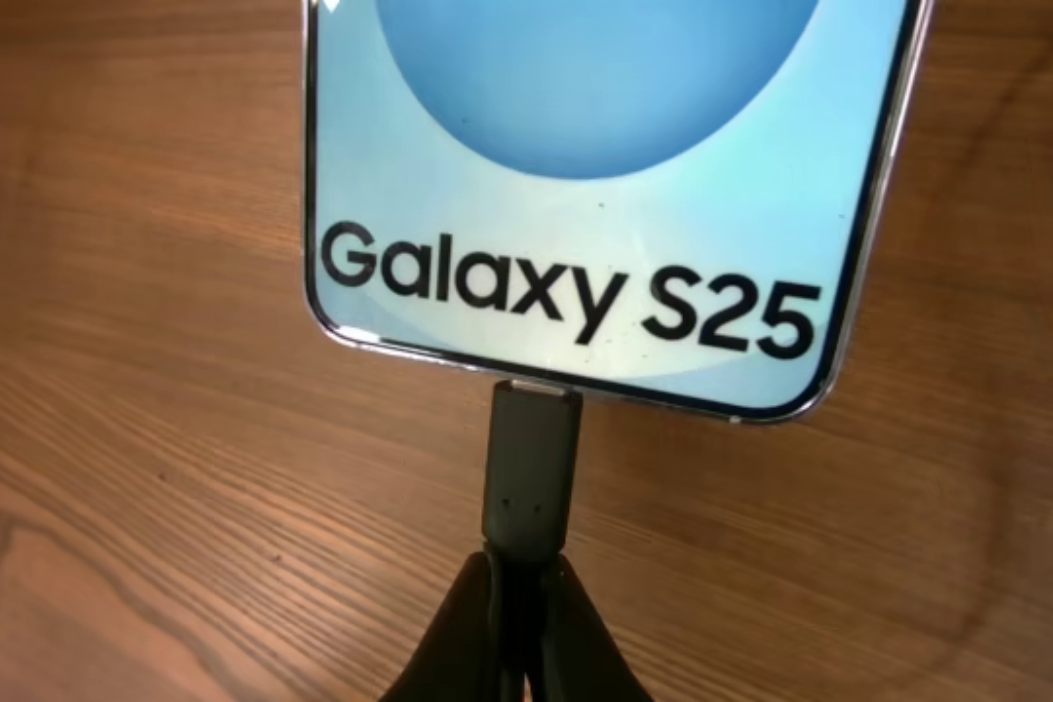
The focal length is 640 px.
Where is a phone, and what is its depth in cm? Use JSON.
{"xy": [597, 164], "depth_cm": 6.8}
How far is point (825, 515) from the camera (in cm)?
26.2
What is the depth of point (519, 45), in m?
0.07
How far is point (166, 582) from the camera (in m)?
0.39
